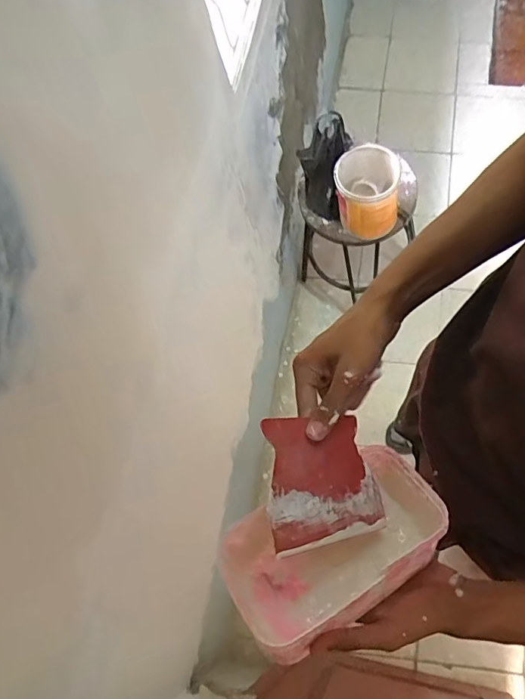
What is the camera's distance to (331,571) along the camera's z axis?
0.43 m

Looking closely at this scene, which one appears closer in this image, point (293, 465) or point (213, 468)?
point (293, 465)

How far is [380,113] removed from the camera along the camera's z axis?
1.96 metres

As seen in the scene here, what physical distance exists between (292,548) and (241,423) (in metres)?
0.96

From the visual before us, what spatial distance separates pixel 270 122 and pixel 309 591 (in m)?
1.24

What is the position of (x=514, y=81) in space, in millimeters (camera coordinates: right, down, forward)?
(1067, -1086, 1982)

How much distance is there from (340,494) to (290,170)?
1.63m

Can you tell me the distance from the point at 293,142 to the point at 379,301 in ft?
4.94

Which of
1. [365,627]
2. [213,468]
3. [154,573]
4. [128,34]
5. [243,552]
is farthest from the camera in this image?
[213,468]

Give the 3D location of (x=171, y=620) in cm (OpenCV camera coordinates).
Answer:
(-18.0, 59.9, 106.7)

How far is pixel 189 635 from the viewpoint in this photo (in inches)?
44.05

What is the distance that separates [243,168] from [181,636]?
1.07 m

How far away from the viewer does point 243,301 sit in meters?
1.30

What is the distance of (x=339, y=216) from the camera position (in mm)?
1308

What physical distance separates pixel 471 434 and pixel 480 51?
2.23 metres

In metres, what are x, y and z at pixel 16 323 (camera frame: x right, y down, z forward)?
(-0.244, -0.017, 0.593)

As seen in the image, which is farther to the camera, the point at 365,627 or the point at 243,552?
the point at 243,552

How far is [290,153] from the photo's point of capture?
5.942ft

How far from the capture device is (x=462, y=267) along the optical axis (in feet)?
1.44

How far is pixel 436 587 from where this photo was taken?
0.39m

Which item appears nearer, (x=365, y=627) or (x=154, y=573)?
(x=365, y=627)

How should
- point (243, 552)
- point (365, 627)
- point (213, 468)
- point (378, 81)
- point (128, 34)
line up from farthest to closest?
point (378, 81), point (213, 468), point (128, 34), point (243, 552), point (365, 627)

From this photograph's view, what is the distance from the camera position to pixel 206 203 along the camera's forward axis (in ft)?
3.64
